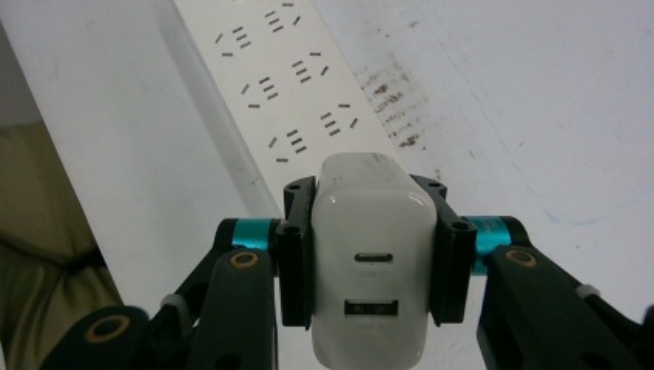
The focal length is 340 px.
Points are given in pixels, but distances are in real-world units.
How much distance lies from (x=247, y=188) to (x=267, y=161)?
0.037m

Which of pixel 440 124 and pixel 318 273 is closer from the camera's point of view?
pixel 318 273

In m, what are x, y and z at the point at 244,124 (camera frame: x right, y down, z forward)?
(-0.055, -0.040, 0.224)

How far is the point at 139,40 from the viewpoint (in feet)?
0.851

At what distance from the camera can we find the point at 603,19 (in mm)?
264

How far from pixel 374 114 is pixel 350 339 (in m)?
0.165

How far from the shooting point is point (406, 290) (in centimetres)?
8.2

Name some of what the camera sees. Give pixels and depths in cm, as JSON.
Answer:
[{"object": "white USB charger", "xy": [370, 262], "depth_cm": 8.0}]

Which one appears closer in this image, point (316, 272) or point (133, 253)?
point (316, 272)

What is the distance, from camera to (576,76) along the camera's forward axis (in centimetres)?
25.8

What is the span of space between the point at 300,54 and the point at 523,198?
192 mm

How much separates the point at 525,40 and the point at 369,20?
0.123m

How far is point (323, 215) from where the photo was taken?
0.258ft

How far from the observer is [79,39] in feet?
0.851

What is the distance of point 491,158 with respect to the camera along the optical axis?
0.250 meters

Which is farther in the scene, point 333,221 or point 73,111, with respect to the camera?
point 73,111

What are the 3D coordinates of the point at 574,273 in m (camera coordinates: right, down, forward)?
(0.178, 0.064, 0.239)

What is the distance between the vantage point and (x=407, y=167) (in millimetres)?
248
